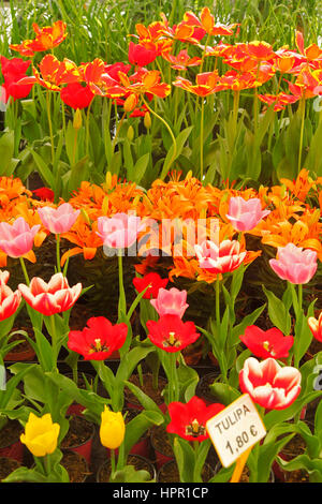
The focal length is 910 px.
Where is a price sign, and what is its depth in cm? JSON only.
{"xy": [235, 429], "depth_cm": 125.5}
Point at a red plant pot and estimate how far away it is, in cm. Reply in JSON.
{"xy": [83, 446], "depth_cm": 161.5}
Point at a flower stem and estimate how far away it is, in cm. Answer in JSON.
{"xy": [202, 141], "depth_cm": 226.5}
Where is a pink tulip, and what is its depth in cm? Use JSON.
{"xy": [50, 294], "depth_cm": 146.6}
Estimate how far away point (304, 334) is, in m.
1.636
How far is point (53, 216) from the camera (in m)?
1.628
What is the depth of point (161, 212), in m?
1.873
